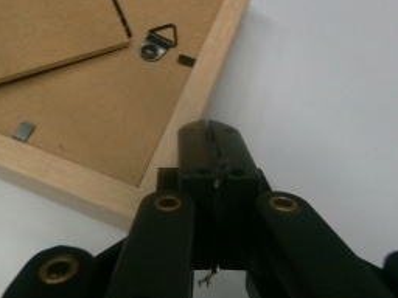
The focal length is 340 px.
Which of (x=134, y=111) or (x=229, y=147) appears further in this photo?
(x=134, y=111)

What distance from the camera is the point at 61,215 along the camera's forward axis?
0.12m

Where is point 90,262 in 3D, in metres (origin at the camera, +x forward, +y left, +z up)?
(0.059, 0.019, -0.020)

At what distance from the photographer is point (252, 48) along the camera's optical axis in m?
0.16

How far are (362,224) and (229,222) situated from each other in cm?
7.5

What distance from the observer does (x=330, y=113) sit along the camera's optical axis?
15.1cm

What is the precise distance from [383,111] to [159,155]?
0.370 feet

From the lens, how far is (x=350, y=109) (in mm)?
153

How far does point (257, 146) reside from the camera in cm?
13.9

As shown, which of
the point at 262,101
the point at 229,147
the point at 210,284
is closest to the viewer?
the point at 229,147

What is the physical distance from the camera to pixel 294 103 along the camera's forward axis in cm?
15.1

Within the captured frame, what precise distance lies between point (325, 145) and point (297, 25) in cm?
6.8

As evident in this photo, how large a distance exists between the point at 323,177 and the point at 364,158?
0.02 meters

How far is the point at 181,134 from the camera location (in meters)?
0.09

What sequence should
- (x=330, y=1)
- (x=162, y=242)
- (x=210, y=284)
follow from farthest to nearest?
(x=330, y=1), (x=210, y=284), (x=162, y=242)

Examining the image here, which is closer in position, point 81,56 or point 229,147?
point 229,147

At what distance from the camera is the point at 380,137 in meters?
0.15

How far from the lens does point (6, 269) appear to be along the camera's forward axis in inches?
4.25

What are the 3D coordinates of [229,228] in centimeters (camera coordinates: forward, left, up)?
(7.9, -0.7, -1.8)

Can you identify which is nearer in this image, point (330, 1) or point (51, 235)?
point (51, 235)

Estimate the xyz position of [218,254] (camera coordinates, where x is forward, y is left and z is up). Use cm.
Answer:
(8.0, -0.4, -2.5)

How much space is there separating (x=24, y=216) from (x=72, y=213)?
1.7 cm

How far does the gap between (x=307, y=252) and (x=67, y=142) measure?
81 mm
